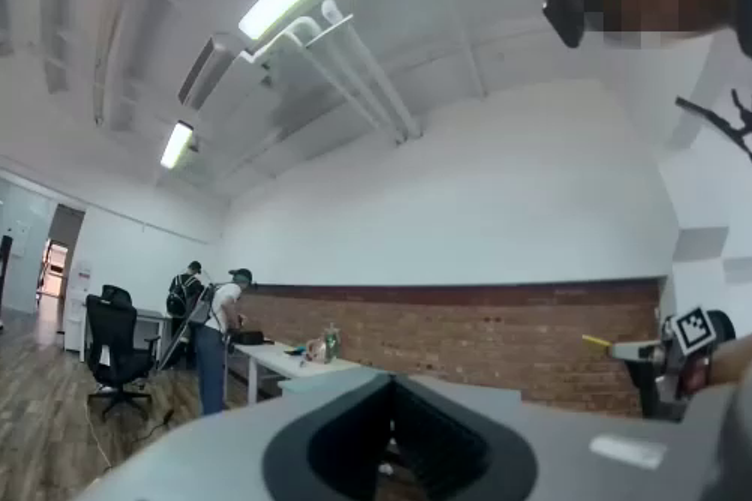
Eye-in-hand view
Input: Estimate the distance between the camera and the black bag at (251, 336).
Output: 200.4 centimeters
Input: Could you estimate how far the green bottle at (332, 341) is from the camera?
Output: 188.4 centimeters
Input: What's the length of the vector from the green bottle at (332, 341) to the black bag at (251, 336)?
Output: 87.4 centimeters
